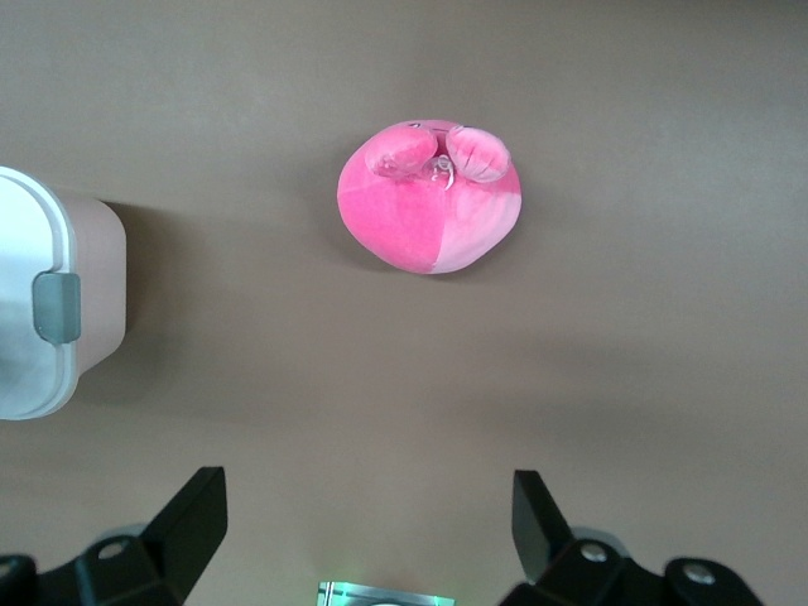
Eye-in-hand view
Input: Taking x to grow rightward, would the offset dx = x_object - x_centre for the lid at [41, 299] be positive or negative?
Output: Negative
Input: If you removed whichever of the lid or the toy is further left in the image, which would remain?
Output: The toy
